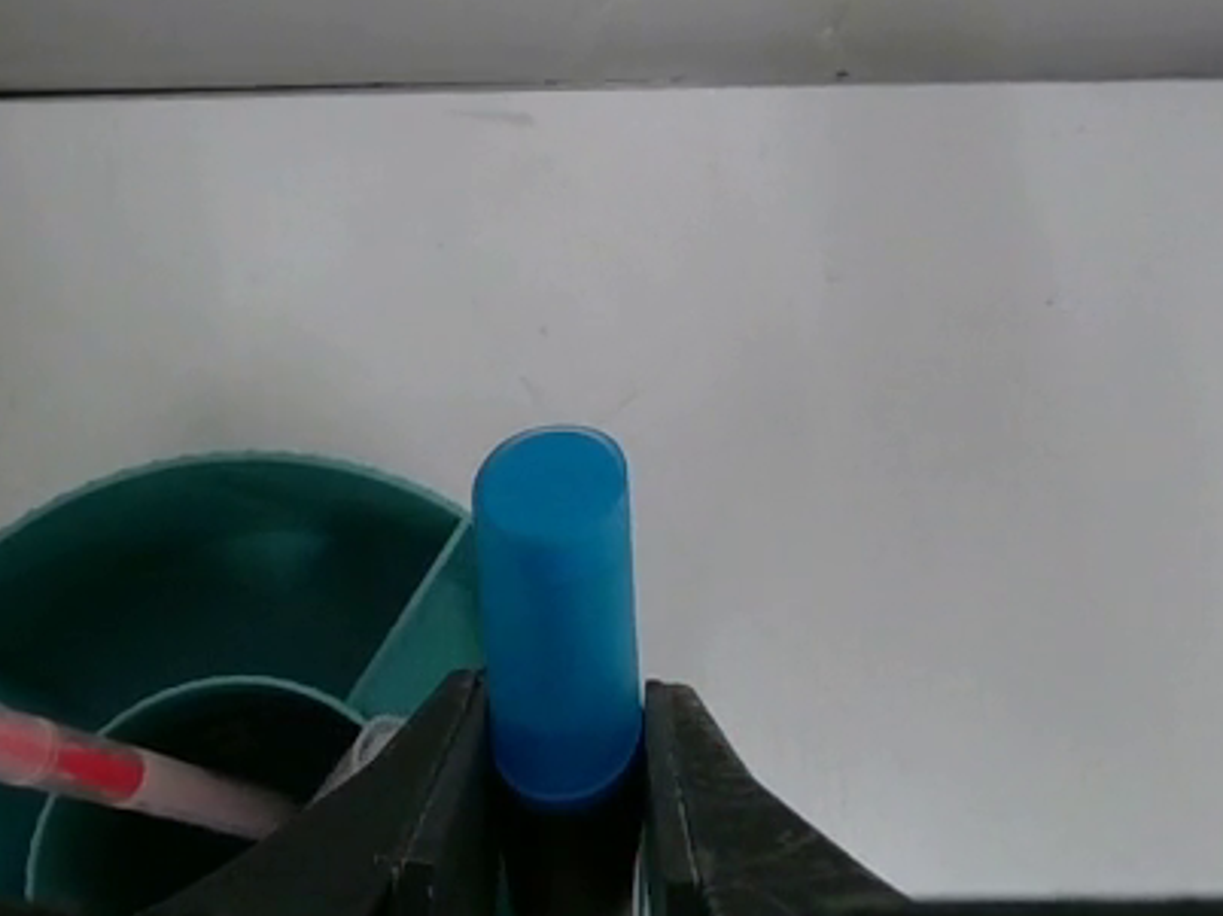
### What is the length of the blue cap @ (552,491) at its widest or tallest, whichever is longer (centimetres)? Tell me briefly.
The span of the blue cap @ (552,491) along its longest direction is 3.6 cm.

